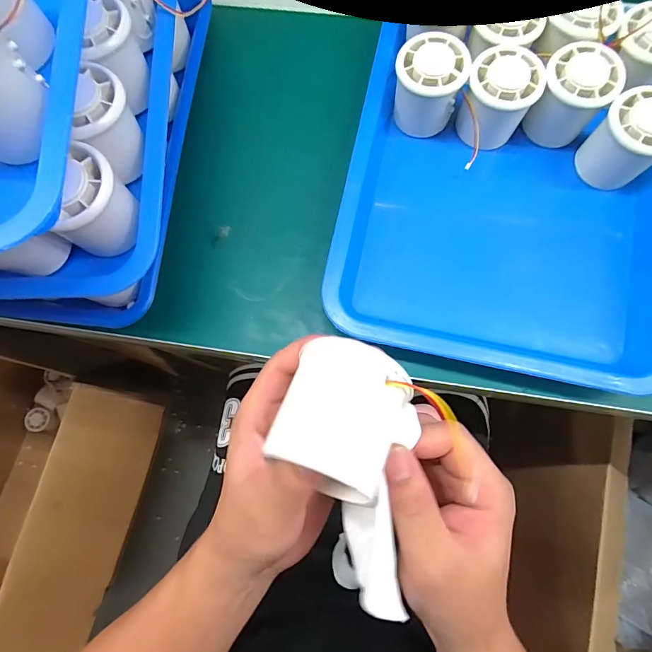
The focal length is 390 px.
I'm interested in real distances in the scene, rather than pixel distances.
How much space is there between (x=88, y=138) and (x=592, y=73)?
363 mm

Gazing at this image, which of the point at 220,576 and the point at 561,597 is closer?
the point at 220,576

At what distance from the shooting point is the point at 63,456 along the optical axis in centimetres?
62.8

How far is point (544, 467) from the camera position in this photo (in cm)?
70.0

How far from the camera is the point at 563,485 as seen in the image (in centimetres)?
64.7

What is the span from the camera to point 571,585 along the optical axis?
0.58 metres

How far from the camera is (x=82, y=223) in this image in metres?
0.24

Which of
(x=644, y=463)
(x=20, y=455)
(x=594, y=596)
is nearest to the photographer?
(x=594, y=596)

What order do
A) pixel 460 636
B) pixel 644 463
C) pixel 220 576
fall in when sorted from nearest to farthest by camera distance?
pixel 460 636 → pixel 220 576 → pixel 644 463

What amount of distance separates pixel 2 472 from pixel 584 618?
4.070ft

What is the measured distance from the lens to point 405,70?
0.31 meters

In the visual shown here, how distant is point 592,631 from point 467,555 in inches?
21.74

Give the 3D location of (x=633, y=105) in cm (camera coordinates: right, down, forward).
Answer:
(23.0, -16.5, 29.5)

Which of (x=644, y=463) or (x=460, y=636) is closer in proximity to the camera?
(x=460, y=636)

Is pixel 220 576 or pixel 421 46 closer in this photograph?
pixel 220 576

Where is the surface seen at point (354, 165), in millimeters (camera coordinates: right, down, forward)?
(23, -131, 323)

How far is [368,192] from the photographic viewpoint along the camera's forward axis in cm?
33.2

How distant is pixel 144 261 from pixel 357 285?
16.4 cm

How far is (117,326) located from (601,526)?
0.68 meters

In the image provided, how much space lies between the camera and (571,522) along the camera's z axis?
613 millimetres

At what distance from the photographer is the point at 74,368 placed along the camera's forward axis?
785mm

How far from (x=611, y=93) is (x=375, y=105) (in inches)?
7.00

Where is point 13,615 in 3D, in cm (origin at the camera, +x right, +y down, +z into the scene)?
(-45.9, 42.5, 58.0)
